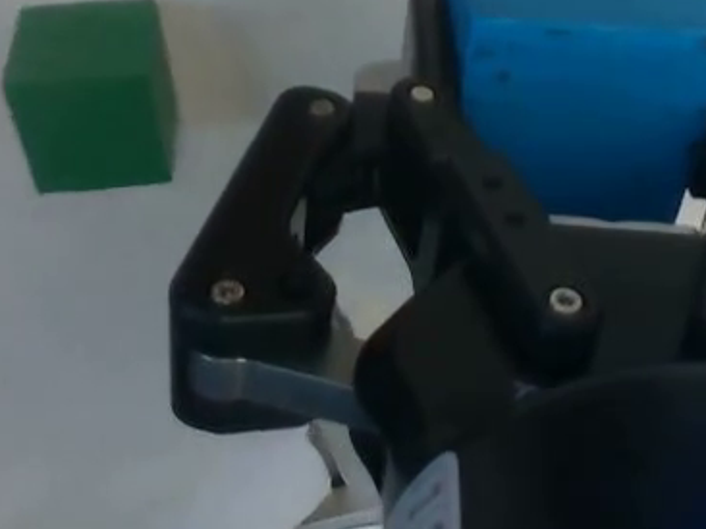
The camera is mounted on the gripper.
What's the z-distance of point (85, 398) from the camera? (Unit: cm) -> 58.7 cm
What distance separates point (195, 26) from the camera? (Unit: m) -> 0.446 m
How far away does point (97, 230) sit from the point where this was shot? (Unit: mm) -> 513 mm
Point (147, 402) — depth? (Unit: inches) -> 23.3 in
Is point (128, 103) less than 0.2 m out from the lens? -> no
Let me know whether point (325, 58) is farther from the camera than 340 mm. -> yes
